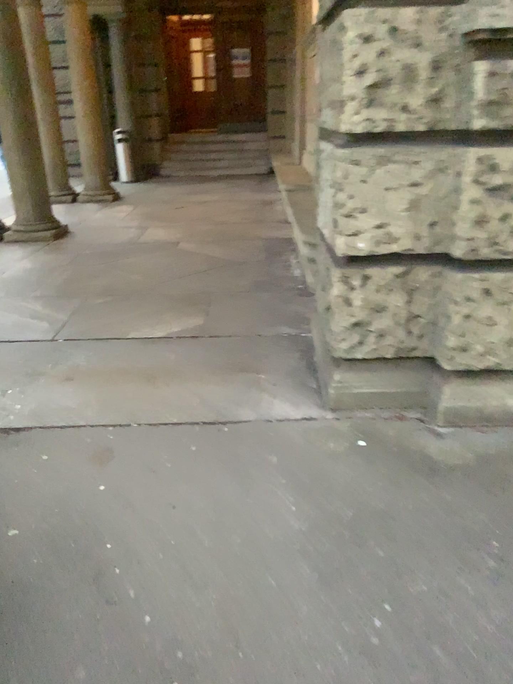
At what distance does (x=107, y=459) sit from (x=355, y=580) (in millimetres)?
1192

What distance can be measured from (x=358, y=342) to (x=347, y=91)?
3.64 feet

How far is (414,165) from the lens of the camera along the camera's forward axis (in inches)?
92.5

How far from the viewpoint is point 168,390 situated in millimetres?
3045

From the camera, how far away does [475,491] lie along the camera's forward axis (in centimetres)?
221

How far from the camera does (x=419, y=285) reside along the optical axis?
101 inches

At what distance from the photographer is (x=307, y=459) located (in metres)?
2.45

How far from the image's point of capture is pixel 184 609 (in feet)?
5.72

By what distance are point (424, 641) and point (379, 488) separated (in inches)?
27.0

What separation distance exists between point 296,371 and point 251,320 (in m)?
0.82

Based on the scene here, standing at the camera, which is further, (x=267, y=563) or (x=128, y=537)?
(x=128, y=537)

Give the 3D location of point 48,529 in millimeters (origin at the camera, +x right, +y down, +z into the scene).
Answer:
(-761, 715, 2082)

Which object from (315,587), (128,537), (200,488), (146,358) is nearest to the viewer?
(315,587)

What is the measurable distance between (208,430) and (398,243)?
1.22 m

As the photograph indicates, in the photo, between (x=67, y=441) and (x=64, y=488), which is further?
(x=67, y=441)

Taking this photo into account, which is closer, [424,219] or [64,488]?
[64,488]

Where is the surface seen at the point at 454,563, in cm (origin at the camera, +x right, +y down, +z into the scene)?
(66, 76, 188)

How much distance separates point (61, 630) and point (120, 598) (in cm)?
19

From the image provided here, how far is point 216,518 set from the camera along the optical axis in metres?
2.12

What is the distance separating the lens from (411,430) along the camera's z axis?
2.62m

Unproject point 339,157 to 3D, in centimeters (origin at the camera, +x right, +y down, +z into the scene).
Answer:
(35, -74, 238)

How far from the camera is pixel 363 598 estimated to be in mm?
1764

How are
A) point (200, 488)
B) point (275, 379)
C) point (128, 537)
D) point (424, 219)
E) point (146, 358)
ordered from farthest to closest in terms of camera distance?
point (146, 358) → point (275, 379) → point (424, 219) → point (200, 488) → point (128, 537)
